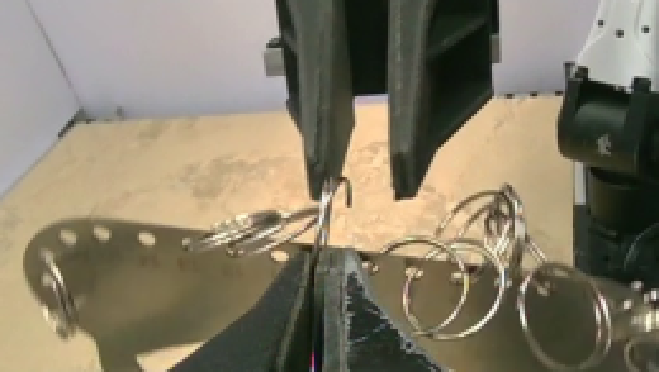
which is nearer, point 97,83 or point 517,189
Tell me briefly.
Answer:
point 517,189
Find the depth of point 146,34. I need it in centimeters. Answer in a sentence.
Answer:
The depth is 96.3 centimetres.
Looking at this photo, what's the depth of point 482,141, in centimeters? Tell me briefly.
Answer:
Looks like 74.4 centimetres.
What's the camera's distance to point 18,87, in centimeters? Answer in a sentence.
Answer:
It's about 97.4 centimetres away.
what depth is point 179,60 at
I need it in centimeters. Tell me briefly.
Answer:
Roughly 97.6 centimetres from the viewpoint.
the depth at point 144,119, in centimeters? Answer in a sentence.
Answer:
It's 98.4 centimetres away.
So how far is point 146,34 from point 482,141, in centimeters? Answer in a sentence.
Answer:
That's roughly 50.8 centimetres.
